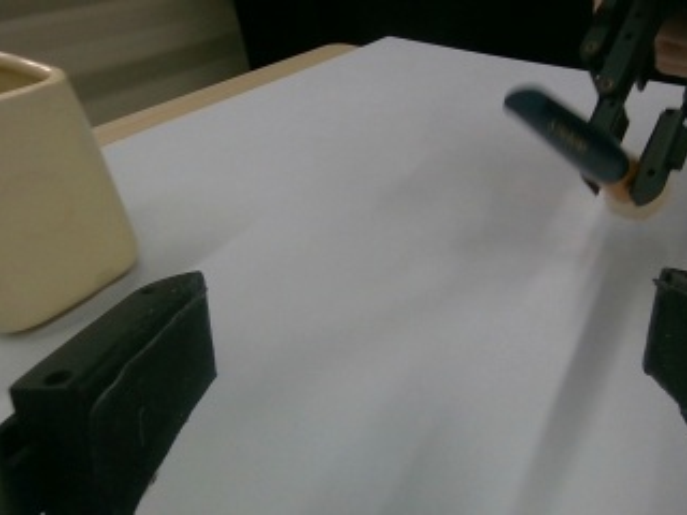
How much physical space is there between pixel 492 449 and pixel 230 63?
1.88m

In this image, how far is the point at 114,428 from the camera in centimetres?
6.5

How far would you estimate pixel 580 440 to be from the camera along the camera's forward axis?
0.18 m

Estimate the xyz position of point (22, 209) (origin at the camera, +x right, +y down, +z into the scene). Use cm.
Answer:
(-13.9, -2.1, 21.4)

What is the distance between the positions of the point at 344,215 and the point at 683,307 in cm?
24.3

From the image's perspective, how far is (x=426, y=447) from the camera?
7.14 inches

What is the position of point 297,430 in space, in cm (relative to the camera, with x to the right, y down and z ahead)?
(-1.8, 7.1, 19.2)

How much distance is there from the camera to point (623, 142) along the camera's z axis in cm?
36.7

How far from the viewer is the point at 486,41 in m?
1.03

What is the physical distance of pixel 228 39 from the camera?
175.5cm

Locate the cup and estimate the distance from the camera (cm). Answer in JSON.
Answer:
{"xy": [20, 194], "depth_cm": 21.1}

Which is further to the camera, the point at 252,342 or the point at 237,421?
the point at 252,342

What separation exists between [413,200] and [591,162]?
15.3 cm

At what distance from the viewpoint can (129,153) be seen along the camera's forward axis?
401mm

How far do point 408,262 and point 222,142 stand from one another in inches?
8.75

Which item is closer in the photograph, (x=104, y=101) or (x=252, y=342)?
(x=252, y=342)

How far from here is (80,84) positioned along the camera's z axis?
1412mm

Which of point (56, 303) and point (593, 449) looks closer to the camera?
point (593, 449)
